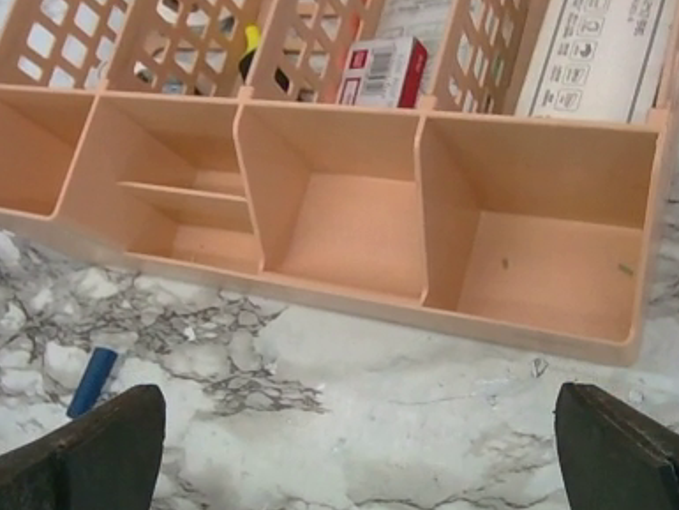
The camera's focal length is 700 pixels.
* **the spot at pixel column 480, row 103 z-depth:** 30.5cm
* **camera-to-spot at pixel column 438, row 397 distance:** 30.7cm
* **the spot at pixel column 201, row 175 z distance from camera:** 38.9cm
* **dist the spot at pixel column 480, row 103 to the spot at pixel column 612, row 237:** 8.2cm
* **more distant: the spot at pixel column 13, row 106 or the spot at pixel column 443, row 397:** The spot at pixel column 13, row 106
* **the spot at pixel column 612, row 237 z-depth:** 29.6cm
